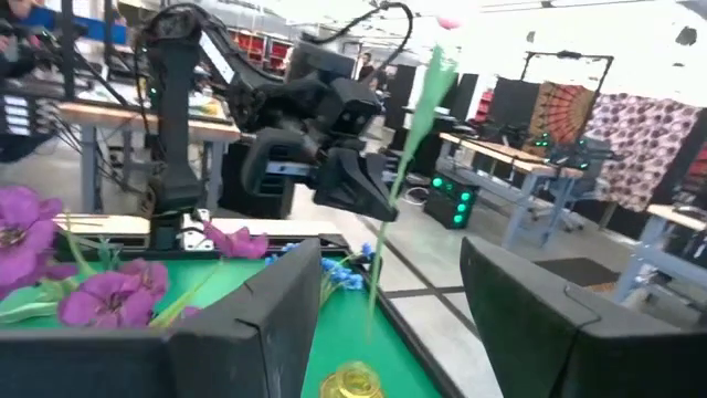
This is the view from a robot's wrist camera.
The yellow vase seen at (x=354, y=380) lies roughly 31.2 centimeters from the fingertips.
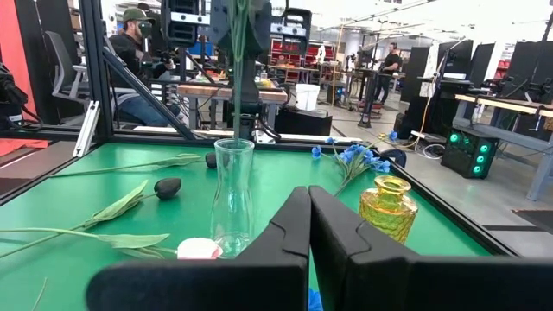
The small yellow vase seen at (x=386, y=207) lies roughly 27.9 centimeters from the fingertips.
